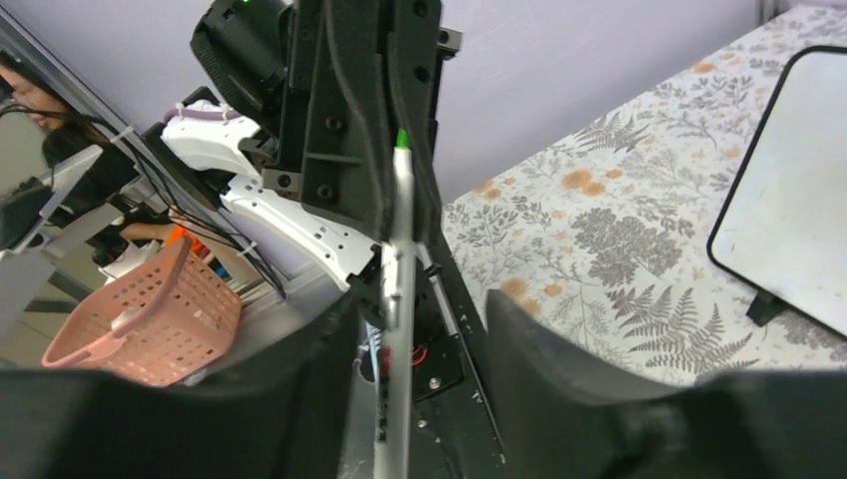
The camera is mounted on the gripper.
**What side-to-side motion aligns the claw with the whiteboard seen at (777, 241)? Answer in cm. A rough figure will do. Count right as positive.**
+32

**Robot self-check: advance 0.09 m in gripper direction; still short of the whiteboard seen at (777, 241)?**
Yes

